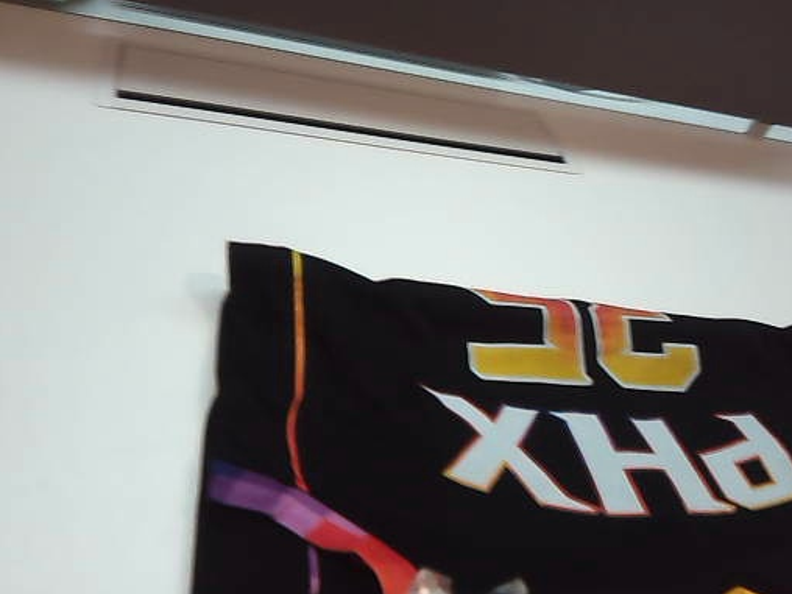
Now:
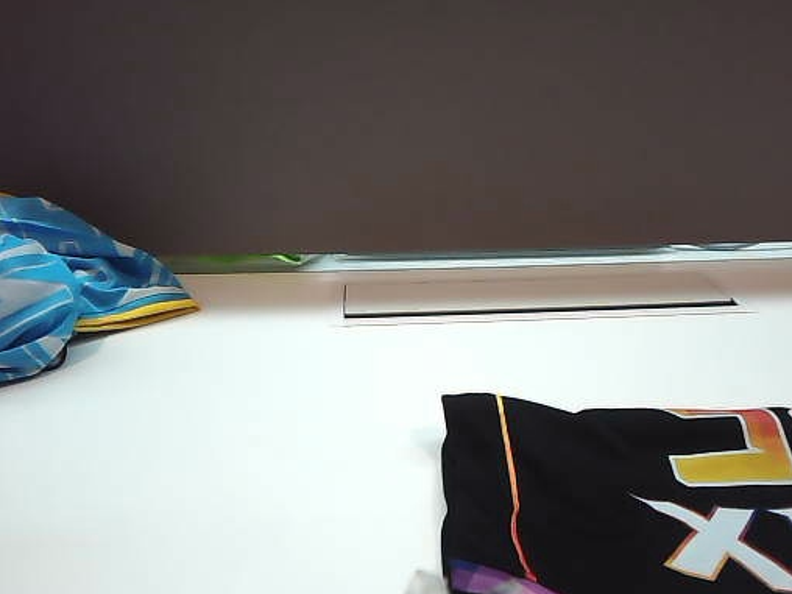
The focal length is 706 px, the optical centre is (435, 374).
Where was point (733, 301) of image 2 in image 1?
[560, 157]
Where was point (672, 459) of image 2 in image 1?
[471, 346]
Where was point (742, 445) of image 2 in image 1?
[540, 339]
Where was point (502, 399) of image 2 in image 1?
[301, 258]
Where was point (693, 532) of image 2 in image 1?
[476, 436]
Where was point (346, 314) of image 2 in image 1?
[119, 91]
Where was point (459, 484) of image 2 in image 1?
[236, 361]
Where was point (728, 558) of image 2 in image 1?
[505, 468]
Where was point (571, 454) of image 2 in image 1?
[367, 332]
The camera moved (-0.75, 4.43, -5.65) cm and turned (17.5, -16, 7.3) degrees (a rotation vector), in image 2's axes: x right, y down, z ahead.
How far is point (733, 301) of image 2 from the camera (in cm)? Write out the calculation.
Same point in image 1: (560, 157)
Lens distortion: small
With the camera's turn undone = (560, 157) rotated by (-17.5, 16, -7.3) degrees = (751, 344)
Parallax in y = 344 - 301 = 43 px
Pixels from centre = 344 - 374 = -30 px
Depth = (focal length * move down - pixels from centre * move ahead) / parallax = (706 * 4.43 - (-30) * (-5.65)) / 43 = (3127.58 - 169.5) / 43 = 2958.08 / 43 = 68.8 cm
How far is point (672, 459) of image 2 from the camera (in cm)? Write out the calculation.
Same point in image 1: (471, 346)
Lens distortion: small
With the camera's turn undone = (471, 346) rotated by (-17.5, 16, -7.3) degrees = (694, 553)
Parallax in y = 553 - 459 = 94 px
Pixels from centre = 553 - 374 = 179 px
Depth = (focal length * move down - pixels from centre * move ahead) / parallax = (706 * 4.43 - 179 * (-5.65)) / 94 = (3127.58 - (-1011.35)) / 94 = 4138.93 / 94 = 44.0 cm
